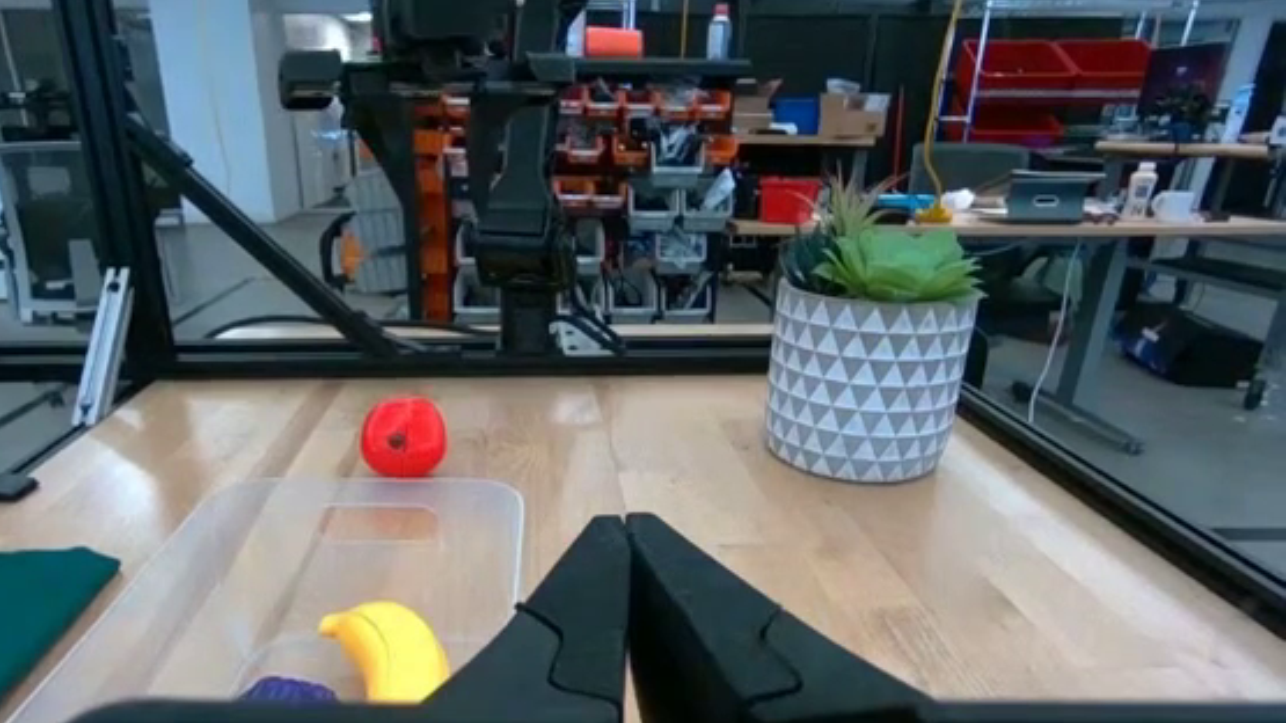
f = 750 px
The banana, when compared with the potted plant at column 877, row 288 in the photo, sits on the left.
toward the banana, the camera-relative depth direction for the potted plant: closer
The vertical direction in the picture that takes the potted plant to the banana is down.
